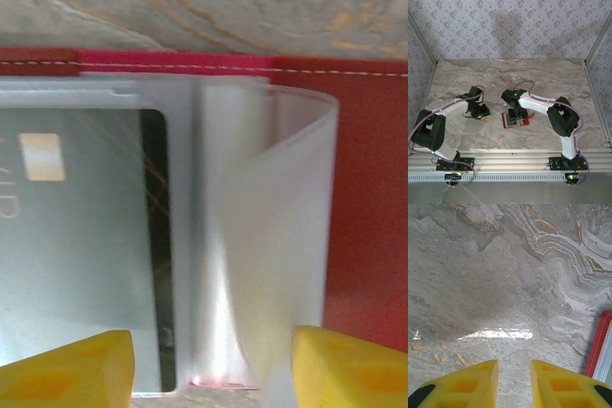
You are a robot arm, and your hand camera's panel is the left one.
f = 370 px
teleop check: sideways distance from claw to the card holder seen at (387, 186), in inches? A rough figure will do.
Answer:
2 in to the right to line up with the card holder seen at (387, 186).
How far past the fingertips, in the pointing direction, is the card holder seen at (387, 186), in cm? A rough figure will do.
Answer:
Roughly 2 cm ahead of the tips.
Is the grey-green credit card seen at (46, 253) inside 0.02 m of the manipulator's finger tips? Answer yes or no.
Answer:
No.
